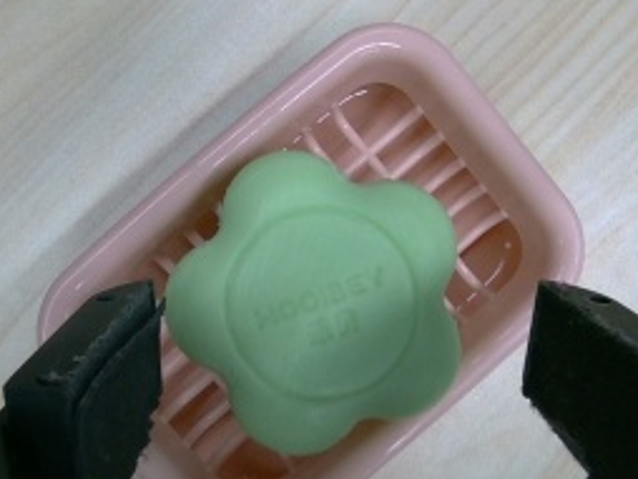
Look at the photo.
<question>As the camera sees it, how much left or right, up or down, and forward or back does the pink soap dish at x=383, y=109 need to travel to get to the green flower-shaped soap bar at x=310, y=312?
A) left: 2.1 centimeters, up: 5.3 centimeters, back: 4.1 centimeters
B) right: 2.1 centimeters, up: 5.3 centimeters, back: 4.1 centimeters
C) right: 2.1 centimeters, down: 5.3 centimeters, back: 4.1 centimeters
D) left: 2.1 centimeters, down: 5.3 centimeters, back: 4.1 centimeters</question>
<answer>D) left: 2.1 centimeters, down: 5.3 centimeters, back: 4.1 centimeters</answer>
<question>Quick check: is the green flower-shaped soap bar too wide for fingers that open to 4 centimeters?
A) Yes
B) No</question>
<answer>A) Yes</answer>
